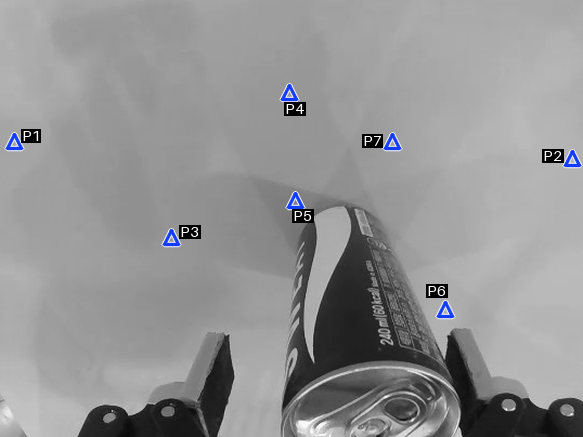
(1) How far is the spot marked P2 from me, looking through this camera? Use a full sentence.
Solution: From the viewpoint of this photo, the spot marked P2 is 19.5 cm away.
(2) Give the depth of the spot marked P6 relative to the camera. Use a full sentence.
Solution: The depth at the spot marked P6 is 23.2 cm.
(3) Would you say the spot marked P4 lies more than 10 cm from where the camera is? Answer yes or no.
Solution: yes
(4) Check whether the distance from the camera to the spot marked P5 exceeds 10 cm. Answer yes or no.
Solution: yes
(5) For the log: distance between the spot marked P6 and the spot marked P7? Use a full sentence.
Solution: The segment joining the spot marked P6 and the spot marked P7 has a length of 11.4 cm.
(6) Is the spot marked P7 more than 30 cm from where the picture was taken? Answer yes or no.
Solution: no
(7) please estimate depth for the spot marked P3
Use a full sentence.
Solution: The spot marked P3 has a depth from the camera of 22.4 cm.
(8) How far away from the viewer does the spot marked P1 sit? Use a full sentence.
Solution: The distance between the camera and the spot marked P1 comes out to 20.8 cm.
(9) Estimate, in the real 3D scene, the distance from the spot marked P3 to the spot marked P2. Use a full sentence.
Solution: Going straight from the spot marked P3 to the spot marked P2 covers 24.8 cm.
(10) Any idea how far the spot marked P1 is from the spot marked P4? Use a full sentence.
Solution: The straight-line distance between the spot marked P1 and the spot marked P4 is 18.0 cm.
